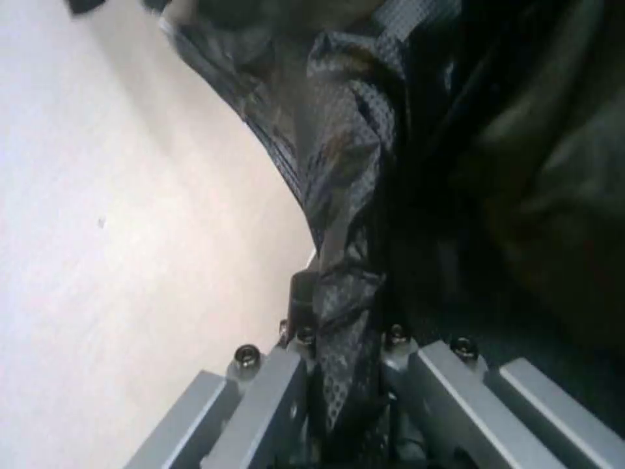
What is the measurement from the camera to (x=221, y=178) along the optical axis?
1.222 ft

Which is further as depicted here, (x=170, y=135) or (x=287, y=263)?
(x=287, y=263)

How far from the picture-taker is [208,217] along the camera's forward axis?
14.92 inches

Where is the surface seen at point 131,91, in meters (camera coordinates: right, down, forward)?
(-0.171, -0.104, 0.300)

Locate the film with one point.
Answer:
(345, 215)

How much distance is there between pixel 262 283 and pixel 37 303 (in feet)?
0.799

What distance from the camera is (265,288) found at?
451mm

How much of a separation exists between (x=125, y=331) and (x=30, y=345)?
0.085m

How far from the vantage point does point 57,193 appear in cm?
29.6

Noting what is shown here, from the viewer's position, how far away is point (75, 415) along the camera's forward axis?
37.1 centimetres

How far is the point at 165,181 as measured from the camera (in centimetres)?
34.1

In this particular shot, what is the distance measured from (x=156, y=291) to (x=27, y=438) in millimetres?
180

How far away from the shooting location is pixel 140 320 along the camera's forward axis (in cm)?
37.5

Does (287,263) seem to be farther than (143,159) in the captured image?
Yes

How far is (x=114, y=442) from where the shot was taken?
1.342 feet

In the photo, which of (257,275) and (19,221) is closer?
(19,221)

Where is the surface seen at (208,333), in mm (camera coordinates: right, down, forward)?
(-138, 97, 429)

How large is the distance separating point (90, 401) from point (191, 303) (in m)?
0.142
